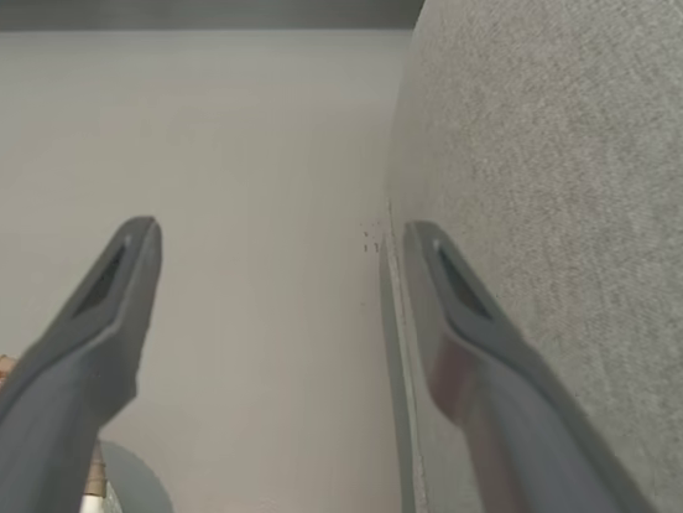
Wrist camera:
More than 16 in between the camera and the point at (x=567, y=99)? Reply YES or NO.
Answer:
NO
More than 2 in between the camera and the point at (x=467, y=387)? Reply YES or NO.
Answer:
YES
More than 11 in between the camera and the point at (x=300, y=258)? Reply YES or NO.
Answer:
YES
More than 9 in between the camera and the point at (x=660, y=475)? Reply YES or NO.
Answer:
NO
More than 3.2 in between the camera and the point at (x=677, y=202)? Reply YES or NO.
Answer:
YES
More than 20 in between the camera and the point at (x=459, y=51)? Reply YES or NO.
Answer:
NO
